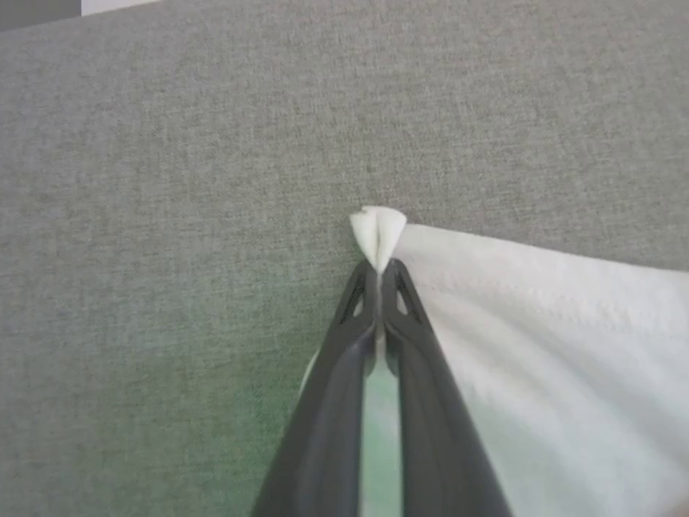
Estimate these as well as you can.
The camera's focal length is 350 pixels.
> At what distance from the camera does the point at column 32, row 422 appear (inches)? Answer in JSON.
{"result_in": 4.5}
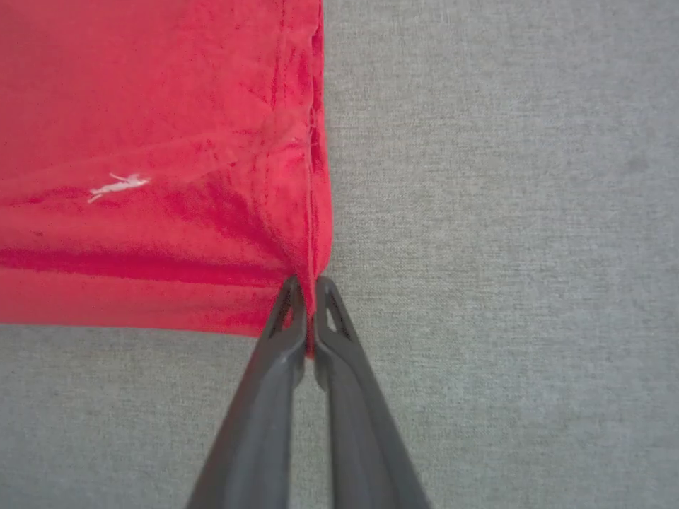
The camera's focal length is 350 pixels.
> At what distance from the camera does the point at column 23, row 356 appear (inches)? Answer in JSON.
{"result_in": 5.7}
